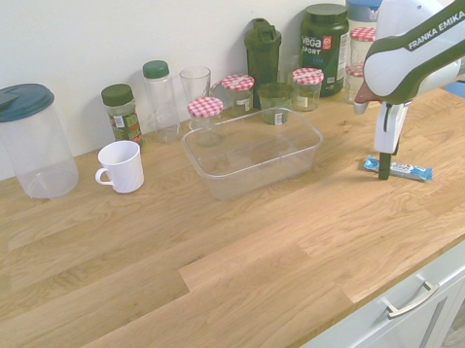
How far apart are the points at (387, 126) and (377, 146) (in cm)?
4.2
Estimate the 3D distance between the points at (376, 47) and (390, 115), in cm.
14.9
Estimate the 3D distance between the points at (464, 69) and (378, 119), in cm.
14.9
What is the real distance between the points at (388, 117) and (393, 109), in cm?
2.5
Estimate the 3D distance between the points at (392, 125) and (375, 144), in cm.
4.6
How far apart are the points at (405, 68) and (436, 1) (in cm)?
15.6
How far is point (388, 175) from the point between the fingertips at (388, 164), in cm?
5.0
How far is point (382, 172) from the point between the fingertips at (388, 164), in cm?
5.1
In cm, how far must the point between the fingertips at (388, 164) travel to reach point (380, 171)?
5.3
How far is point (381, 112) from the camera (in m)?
0.66
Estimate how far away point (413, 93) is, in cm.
53.9
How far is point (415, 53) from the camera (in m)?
0.49
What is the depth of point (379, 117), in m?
0.66
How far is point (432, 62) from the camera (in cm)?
47.7
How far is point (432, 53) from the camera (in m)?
0.47
